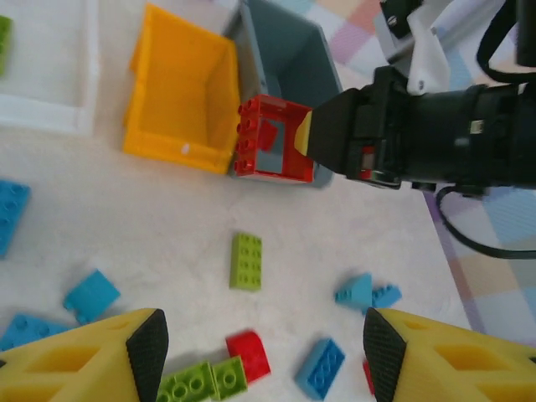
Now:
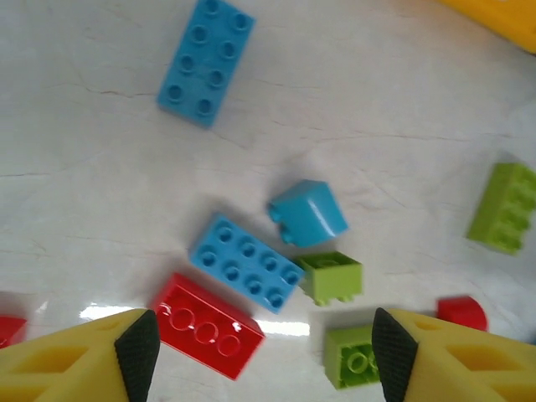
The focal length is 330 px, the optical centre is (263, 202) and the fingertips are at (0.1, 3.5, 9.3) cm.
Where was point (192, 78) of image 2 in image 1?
out of view
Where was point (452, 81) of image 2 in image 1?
[186, 198]
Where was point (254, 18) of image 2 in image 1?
[28, 186]
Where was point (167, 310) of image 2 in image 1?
out of view
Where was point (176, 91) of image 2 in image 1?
out of view
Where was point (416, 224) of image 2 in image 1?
[189, 288]
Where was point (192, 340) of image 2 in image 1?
out of view
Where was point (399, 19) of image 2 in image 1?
[139, 173]
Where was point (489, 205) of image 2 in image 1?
[234, 261]
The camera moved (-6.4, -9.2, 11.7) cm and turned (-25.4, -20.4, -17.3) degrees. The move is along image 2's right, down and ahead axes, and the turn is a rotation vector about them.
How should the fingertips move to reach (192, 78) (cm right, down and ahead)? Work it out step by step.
Match in image 1: out of view, so can't triangulate
Depth by eye ≈ 17.0 cm
Right of the camera = (x - centre x) × depth / focal length = (192 - 263) × 17.0 / 330 = -3.7 cm
Down from the camera = (y - centre y) × depth / focal length = (78 - 202) × 17.0 / 330 = -6.4 cm
Offset = (right, down, depth) - fingertips = (-3.7, -6.4, 17.0) - (0.1, 3.5, 9.3) = (-3.8, -9.9, 7.7) cm
Between the fingers? no
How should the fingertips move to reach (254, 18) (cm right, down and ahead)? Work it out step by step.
Match in image 1: (28, 186)
Lens distortion: too large to triangulate
Depth by eye ≈ 17.6 cm
Right of the camera = (x - centre x) × depth / focal length = (254 - 263) × 17.6 / 330 = -0.5 cm
Down from the camera = (y - centre y) × depth / focal length = (18 - 202) × 17.6 / 330 = -9.8 cm
Offset = (right, down, depth) - fingertips = (-0.5, -9.8, 17.6) - (0.1, 3.5, 9.3) = (-0.6, -13.3, 8.3) cm
Between the fingers? no
